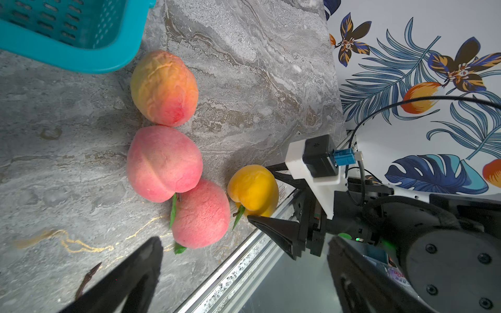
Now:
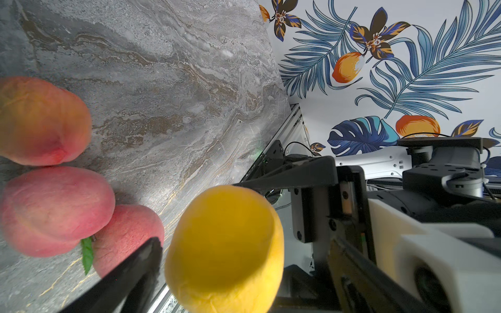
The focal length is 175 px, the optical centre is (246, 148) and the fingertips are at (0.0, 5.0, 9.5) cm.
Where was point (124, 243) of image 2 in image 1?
[203, 210]
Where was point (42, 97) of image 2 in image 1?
[179, 67]
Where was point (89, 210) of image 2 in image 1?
[190, 167]
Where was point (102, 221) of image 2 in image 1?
[194, 181]
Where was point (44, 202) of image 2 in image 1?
[164, 149]
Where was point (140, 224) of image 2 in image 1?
[216, 197]
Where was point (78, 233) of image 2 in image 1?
[179, 185]
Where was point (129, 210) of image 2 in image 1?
[208, 183]
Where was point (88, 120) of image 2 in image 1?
[198, 95]
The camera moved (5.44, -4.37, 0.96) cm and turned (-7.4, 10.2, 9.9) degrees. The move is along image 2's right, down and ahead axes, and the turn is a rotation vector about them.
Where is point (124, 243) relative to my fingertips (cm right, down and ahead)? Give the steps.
Match in image 1: (203, 210)
Lens distortion: small
Corrected for the turn = (203, 210) rotated by (7.4, -10.2, -9.9) degrees = (181, 197)
Disparity in x = 181 - 124 = 57 px
Pixels from centre = 181 - 246 = -65 px
Depth = (focal length × move right - pixels from centre × move ahead) / disparity = (175 × 5.44 - (-65) × 0.96) / 57 = (952 - (-62.4)) / 57 = 1014.4 / 57 = 17.8 cm
Right of the camera ≈ -12.4 cm
Down from the camera ≈ 9.1 cm
From the fingertips = (right, down, depth) - fingertips = (-12.4, 9.1, 17.8) - (0.0, 5.0, 9.5) = (-12.4, 4.1, 8.3) cm
Between the fingers? no
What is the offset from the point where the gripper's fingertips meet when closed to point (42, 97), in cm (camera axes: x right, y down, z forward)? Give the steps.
Match in image 1: (179, 67)
Lens distortion: small
Corrected for the turn = (179, 67) rotated by (7.4, -10.2, -9.9) degrees = (115, 46)
Disparity in x = 115 - 42 = 73 px
Pixels from centre = 115 - 246 = -131 px
Depth = (focal length × move right - pixels from centre × move ahead) / disparity = (175 × 5.44 - (-131) × 0.96) / 73 = (952 - (-125.76)) / 73 = 1077.76 / 73 = 14.8 cm
Right of the camera ≈ -17.3 cm
Down from the camera ≈ -4.0 cm
From the fingertips = (right, down, depth) - fingertips = (-17.3, -4.0, 14.8) - (0.0, 5.0, 9.5) = (-17.3, -9.0, 5.3) cm
Between the fingers? no
